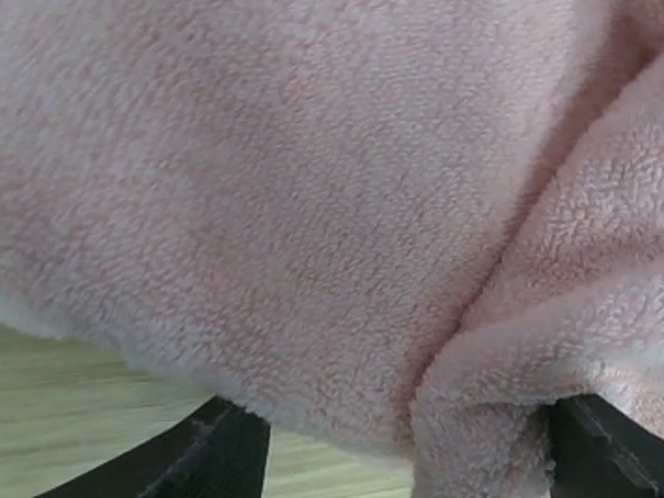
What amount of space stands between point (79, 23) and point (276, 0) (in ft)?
0.09

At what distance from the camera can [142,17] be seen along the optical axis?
11.2 centimetres

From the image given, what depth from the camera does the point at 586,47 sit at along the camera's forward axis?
0.13 metres

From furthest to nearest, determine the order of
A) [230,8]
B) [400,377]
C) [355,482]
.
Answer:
1. [355,482]
2. [400,377]
3. [230,8]

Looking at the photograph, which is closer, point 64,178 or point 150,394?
point 64,178

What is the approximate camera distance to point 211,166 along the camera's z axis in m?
0.12

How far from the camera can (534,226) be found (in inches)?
5.01

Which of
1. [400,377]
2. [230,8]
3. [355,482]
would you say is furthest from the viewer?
[355,482]

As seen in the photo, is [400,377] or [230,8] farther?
[400,377]

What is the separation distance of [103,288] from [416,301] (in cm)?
5.3

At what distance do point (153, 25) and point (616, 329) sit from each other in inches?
3.38

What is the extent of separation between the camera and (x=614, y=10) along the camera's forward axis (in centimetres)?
12.5

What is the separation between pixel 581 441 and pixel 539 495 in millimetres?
29

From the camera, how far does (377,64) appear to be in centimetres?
12.1

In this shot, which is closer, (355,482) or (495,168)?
(495,168)

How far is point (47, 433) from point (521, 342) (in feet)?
0.30

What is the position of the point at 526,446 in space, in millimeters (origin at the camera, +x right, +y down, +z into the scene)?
(36, 36, 129)

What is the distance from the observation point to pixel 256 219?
12.4 cm

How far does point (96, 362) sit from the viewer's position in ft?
0.46

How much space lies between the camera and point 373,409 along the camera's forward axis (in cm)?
13.4

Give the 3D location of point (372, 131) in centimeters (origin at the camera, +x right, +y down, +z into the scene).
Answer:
(0.7, -1.9, 12.4)

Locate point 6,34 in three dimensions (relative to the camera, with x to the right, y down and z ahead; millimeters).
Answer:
(-44, -29, 107)

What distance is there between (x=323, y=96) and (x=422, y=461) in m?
0.07
